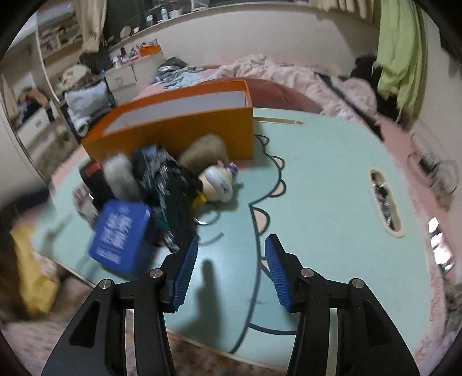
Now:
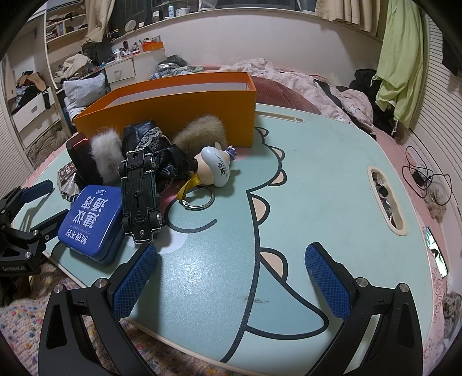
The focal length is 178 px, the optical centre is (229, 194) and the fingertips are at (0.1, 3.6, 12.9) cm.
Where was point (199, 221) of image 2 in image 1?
[208, 235]
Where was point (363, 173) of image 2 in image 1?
[362, 176]
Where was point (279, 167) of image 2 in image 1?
[279, 177]
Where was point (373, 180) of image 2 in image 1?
[372, 181]
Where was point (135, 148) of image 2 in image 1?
[145, 172]
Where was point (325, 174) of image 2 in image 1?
[324, 181]
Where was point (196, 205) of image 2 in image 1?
[204, 220]
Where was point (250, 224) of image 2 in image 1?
[252, 236]
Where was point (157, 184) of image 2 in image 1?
[170, 204]
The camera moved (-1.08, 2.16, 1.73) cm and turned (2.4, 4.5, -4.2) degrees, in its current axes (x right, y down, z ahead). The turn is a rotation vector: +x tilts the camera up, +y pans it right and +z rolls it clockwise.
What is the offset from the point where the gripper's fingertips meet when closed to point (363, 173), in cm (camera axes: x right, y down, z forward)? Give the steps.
Same point in image 1: (362, 176)
Lens distortion: large, but it mostly cancels out here
Without the rotation = (362, 176) rotated by (-2.4, -4.5, 4.2) degrees = (342, 193)
Shift in x = 342 − 363 = -21 px
Pixels from centre = 342 − 229 = 113 px
Depth = (focal length × move right − pixels from centre × move ahead) ÷ shift = (178 × (-1.08) − 113 × 1.73) ÷ (-21) = (-192.24 − 195.49) ÷ (-21) = -387.73 ÷ (-21) = 18.5 cm
Right of the camera ≈ 17.7 cm
Down from the camera ≈ -2.7 cm
From the fingertips = (right, down, depth) − fingertips = (17.7, -2.7, 18.5) − (0.1, 3.6, 12.9) = (17.6, -6.3, 5.6) cm
Between the fingers? no
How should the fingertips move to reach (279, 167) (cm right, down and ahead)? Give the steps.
Same point in image 1: (279, 177)
Lens distortion: small
Without the rotation = (279, 177) rotated by (-2.4, -4.5, 4.2) degrees = (265, 188)
Shift in y = 188 − 167 = 21 px
Pixels from centre = 188 − 194 = -6 px
Depth = (focal length × move down − pixels from centre × move ahead) ÷ shift = (178 × 2.16 − (-6) × 1.73) ÷ 21 = (384.48 − (-10.38)) ÷ 21 = 394.86 ÷ 21 = 18.8 cm
Right of the camera = (x − centre x) × depth ÷ focal length = (279 − 229) × 18.8 ÷ 178 = 5.3 cm
Down from the camera = (y − centre y) × depth ÷ focal length = (167 − 194) × 18.8 ÷ 178 = -2.9 cm
From the fingertips = (right, down, depth) − fingertips = (5.3, -2.9, 18.8) − (0.1, 3.6, 12.9) = (5.2, -6.5, 5.9) cm
Between the fingers? no
